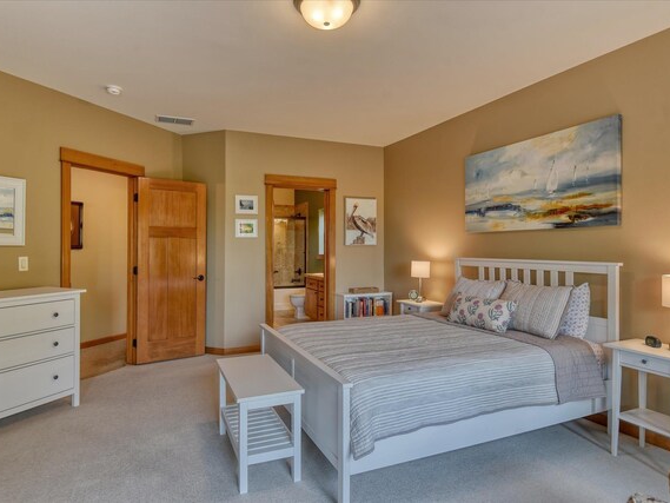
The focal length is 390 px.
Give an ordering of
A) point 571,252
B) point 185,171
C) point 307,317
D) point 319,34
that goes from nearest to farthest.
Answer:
1. point 319,34
2. point 571,252
3. point 185,171
4. point 307,317

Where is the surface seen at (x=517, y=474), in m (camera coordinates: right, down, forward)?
(1.05, 1.29, 2.29)

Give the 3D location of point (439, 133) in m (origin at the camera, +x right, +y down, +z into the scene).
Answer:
(1.19, -1.34, 4.49)

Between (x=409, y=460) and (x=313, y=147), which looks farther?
(x=313, y=147)

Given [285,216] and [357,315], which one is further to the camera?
[285,216]

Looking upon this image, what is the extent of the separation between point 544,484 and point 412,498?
30.2 inches

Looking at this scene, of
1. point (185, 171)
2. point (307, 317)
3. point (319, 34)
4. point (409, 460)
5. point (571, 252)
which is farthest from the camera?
point (307, 317)

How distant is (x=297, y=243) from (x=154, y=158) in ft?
13.9

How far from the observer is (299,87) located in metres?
3.42

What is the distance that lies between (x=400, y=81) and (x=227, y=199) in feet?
7.98

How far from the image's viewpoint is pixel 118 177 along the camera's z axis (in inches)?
207

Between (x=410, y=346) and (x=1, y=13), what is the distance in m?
3.27

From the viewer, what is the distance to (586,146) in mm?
3013

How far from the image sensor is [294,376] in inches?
101

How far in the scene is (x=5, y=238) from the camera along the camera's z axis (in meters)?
3.09

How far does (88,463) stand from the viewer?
7.58ft

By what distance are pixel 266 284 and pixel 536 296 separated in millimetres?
3047

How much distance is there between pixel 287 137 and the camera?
4.96 meters

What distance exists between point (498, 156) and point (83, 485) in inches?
157

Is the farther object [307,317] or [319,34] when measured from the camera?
[307,317]

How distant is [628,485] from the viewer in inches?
86.4

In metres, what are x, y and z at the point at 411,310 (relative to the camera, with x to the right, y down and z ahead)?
(0.87, 0.67, 4.47)

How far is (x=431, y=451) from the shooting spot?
83.5 inches
